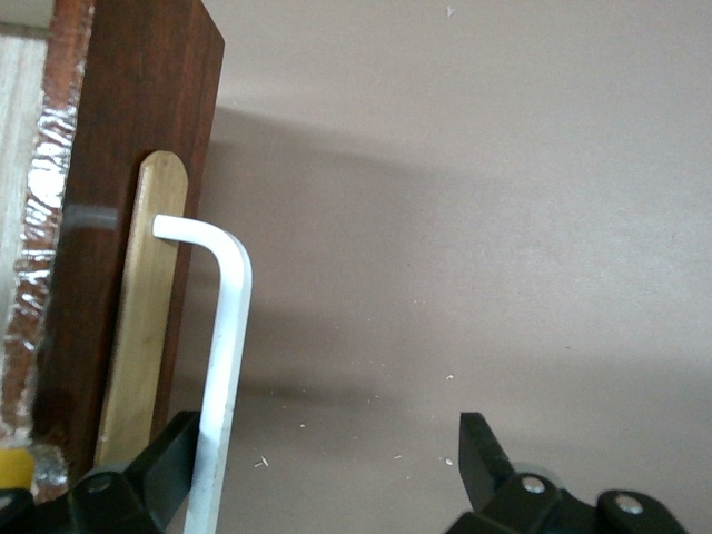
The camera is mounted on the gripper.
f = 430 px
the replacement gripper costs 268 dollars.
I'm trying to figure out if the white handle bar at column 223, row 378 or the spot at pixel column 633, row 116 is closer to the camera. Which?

the white handle bar at column 223, row 378

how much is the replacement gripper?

it costs 268 dollars.

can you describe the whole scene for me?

a dark brown wooden piece with a light wooden stick against it sits on the left, next to a white bent bar. black gripper parts with metal screws poke in from the bottom corners. the rest is a plain greyish surface with small white flecks scattered over it.

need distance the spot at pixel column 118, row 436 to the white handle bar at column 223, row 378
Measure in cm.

4.1 centimeters

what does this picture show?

it's a close-up from a gripper's camera of a white bent bar and a light wooden stick by a dark wooden piece, over a grey surface.

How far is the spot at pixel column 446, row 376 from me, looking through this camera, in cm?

27.7 centimeters

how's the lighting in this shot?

it's fairly dim and uneven, with soft shadows across the grey surface.

